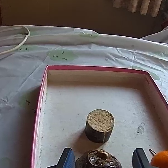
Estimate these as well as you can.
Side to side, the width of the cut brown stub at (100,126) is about 3.4 cm.
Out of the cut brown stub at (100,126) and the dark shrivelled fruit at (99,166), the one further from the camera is the cut brown stub.
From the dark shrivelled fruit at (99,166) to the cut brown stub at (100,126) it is 5.8 cm.
